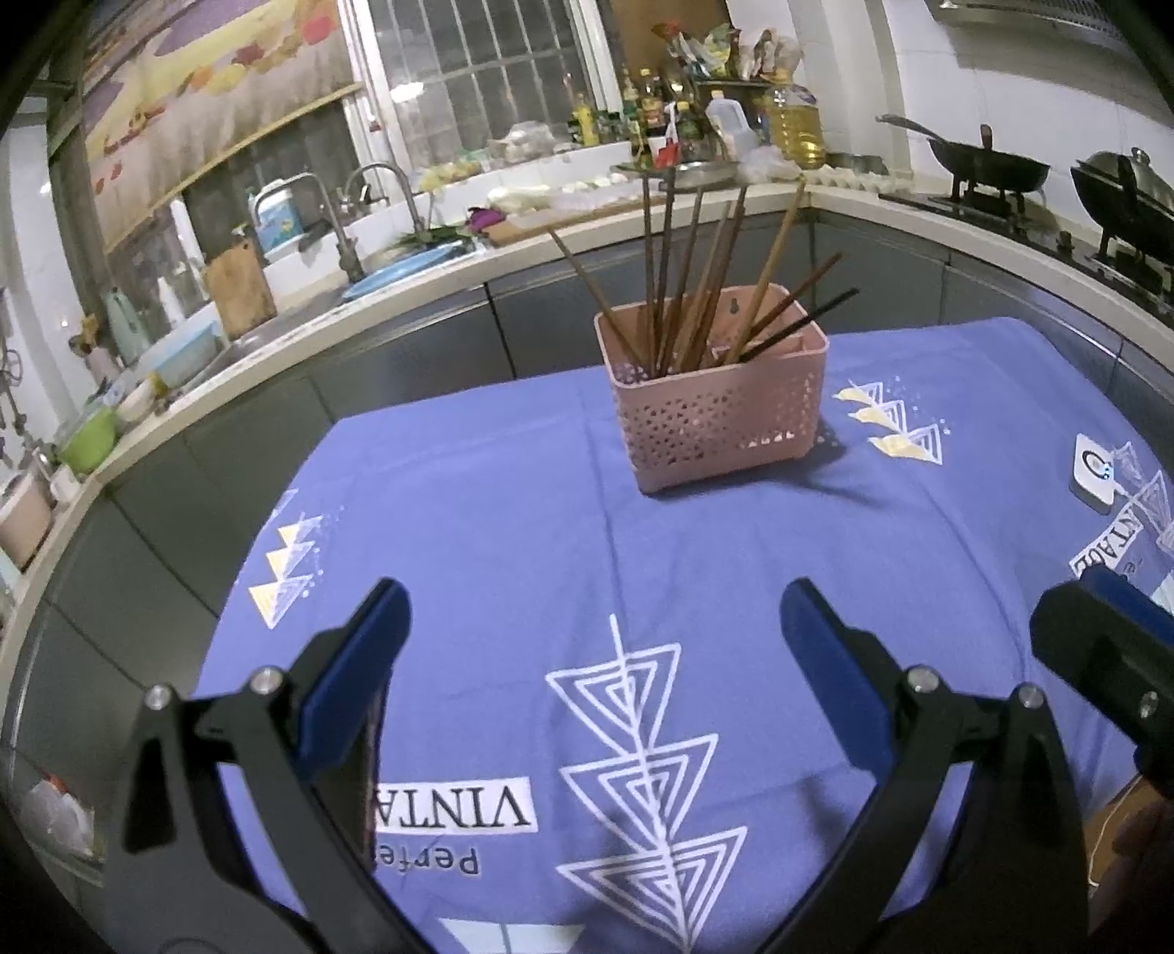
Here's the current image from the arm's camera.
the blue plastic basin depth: 88.5 centimeters.
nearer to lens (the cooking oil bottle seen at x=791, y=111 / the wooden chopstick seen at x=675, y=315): The wooden chopstick.
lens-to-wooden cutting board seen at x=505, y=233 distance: 79.2 centimeters.
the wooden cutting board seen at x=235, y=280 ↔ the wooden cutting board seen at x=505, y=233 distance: 86.5 centimeters.
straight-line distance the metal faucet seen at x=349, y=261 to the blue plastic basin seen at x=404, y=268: 18.4 centimeters.
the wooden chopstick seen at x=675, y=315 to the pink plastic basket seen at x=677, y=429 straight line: 9.3 centimeters.
